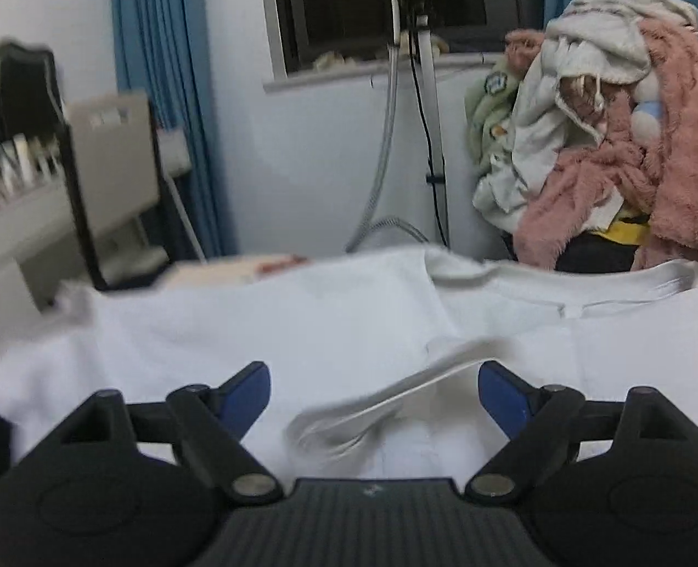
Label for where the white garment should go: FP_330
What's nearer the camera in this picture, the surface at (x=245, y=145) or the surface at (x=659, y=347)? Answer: the surface at (x=659, y=347)
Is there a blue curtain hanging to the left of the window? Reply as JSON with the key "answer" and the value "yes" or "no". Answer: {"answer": "yes"}
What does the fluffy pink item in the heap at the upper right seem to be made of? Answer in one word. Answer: Fabric
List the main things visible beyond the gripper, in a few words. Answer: White cloth, chair, desk, curtain, window, pole, heap of fabrics
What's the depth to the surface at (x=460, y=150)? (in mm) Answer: about 1192mm
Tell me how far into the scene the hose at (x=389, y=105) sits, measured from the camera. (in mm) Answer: about 1045mm
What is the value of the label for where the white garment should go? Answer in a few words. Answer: FP_330
